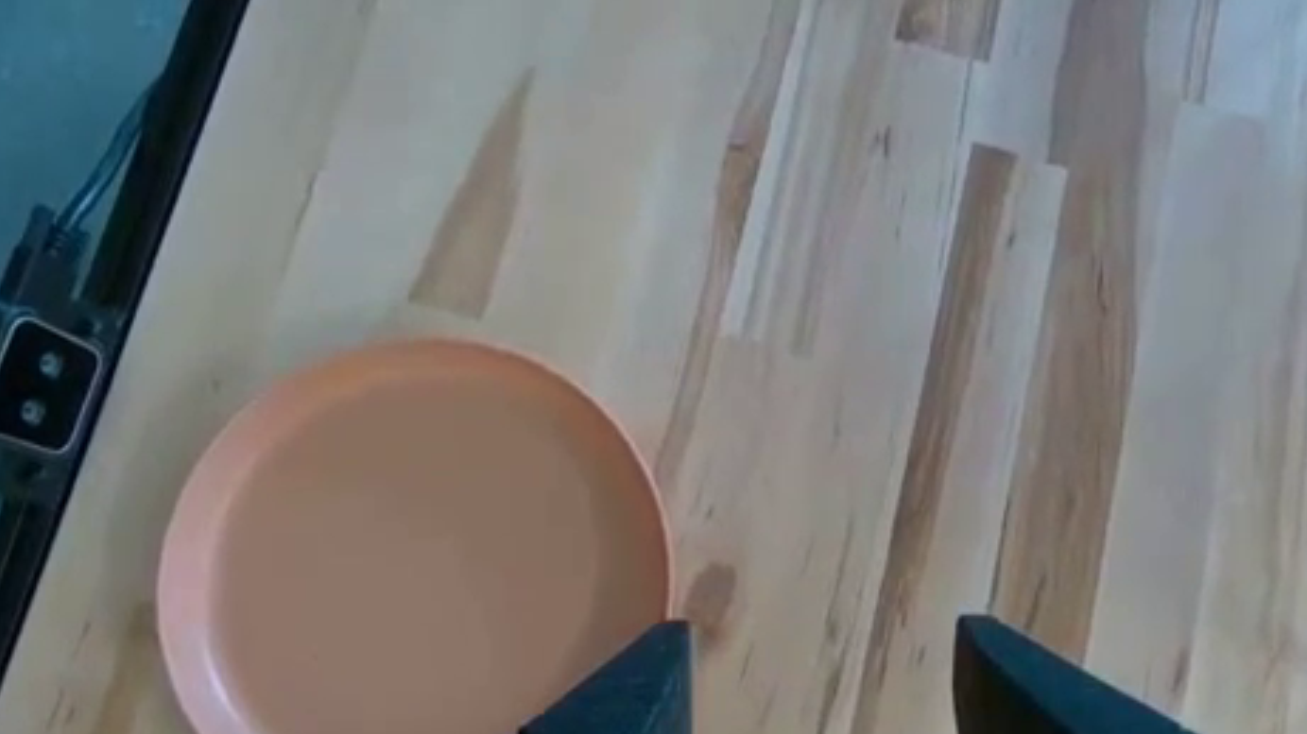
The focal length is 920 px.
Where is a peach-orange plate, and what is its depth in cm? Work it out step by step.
Pixel: (415, 559)
Endpoints: (190, 720), (593, 403)
Apparent size = sqrt((593 - 190)^2 + (720 - 403)^2) = 513 px
Actual size ≈ 18.7 cm
Distance = focal length * actual size / apparent size = 920 * 18.7 / 513 = 33.5 cm
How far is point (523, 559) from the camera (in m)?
0.361
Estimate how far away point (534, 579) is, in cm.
36.0
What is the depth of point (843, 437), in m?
0.380
